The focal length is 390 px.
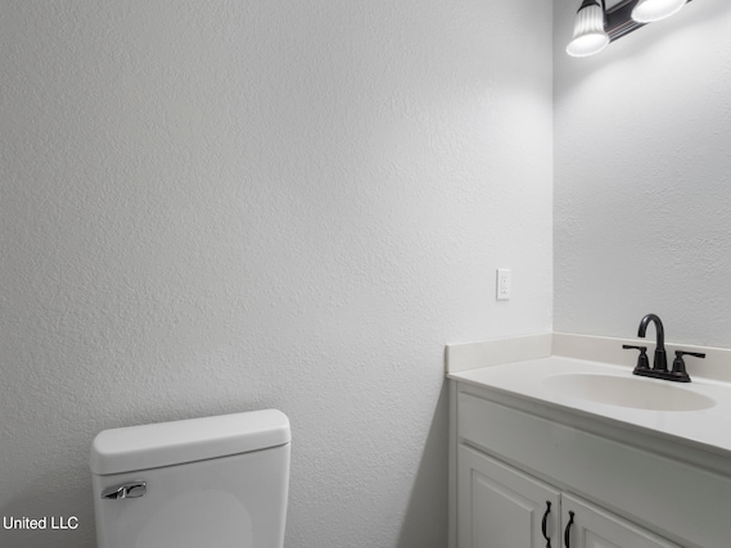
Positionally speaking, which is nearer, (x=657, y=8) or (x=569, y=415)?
(x=569, y=415)

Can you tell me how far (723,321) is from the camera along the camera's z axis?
1.18 meters

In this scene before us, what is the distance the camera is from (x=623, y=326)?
4.69 feet

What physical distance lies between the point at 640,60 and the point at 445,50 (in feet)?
2.37

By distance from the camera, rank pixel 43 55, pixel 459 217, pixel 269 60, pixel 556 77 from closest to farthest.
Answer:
1. pixel 43 55
2. pixel 269 60
3. pixel 459 217
4. pixel 556 77

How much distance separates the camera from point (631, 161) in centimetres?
141

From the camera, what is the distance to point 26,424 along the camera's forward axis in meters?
0.84

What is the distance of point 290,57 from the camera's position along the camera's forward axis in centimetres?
111

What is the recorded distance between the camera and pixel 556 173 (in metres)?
1.65

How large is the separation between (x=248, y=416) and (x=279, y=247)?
1.46 ft

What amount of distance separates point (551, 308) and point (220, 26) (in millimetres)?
1556

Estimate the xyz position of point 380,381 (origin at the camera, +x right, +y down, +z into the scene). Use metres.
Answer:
(0.05, 0.34, 1.23)

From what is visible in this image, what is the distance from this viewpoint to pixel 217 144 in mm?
1013

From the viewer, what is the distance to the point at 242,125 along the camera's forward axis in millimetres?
1043

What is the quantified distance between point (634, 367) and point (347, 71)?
4.59ft

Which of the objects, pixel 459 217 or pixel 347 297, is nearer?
pixel 347 297

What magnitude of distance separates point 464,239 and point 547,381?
1.82 ft

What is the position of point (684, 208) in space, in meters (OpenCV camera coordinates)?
(1.07, -0.22, 1.27)

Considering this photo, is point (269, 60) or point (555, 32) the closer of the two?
point (269, 60)

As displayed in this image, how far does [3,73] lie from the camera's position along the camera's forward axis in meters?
0.82

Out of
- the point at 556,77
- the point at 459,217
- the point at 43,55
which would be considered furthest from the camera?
the point at 556,77

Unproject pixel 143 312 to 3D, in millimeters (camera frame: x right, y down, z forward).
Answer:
(-523, 91, 932)

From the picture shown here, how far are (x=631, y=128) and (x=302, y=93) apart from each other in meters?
1.20
